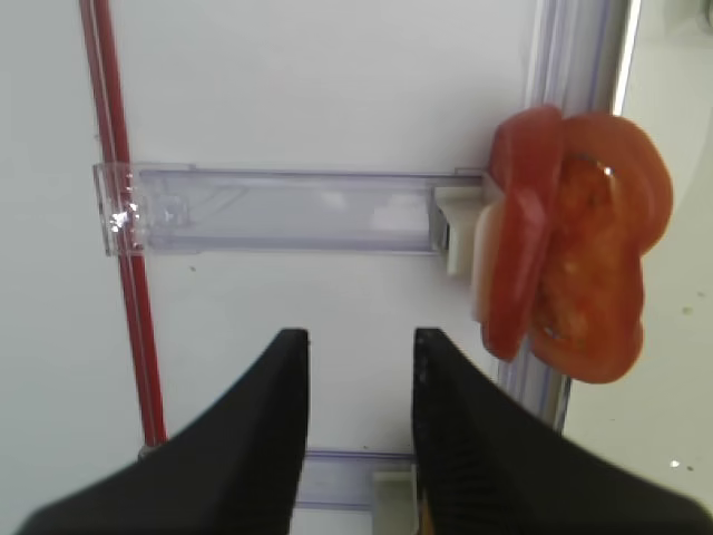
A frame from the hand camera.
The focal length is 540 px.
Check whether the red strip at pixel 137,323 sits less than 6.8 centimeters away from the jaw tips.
No
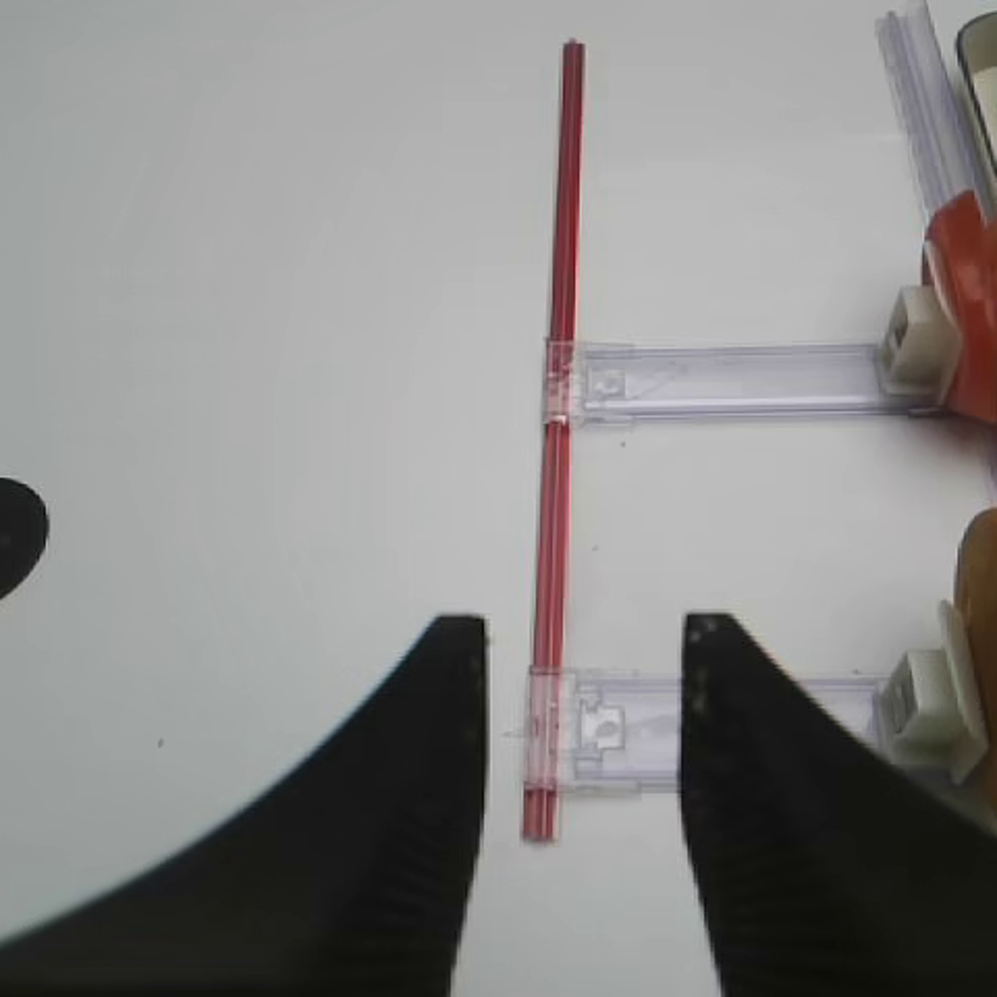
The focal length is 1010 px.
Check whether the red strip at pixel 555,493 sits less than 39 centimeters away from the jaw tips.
Yes
